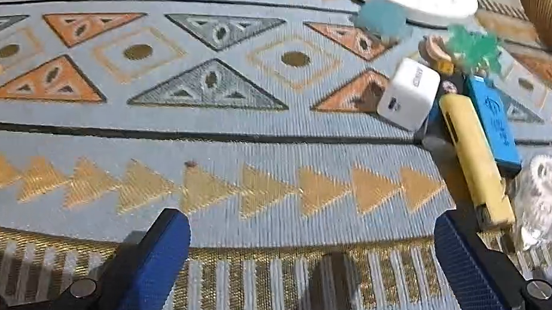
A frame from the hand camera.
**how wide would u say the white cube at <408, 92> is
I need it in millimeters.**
27 mm.

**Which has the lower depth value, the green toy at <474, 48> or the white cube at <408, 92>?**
The white cube.

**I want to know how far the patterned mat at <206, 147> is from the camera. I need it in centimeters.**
17.1 cm.

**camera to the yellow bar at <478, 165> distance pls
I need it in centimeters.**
17.5 cm.

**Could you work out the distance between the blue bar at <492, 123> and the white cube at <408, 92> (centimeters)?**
6.6 cm.

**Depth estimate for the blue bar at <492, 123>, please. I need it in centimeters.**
20.9 cm.

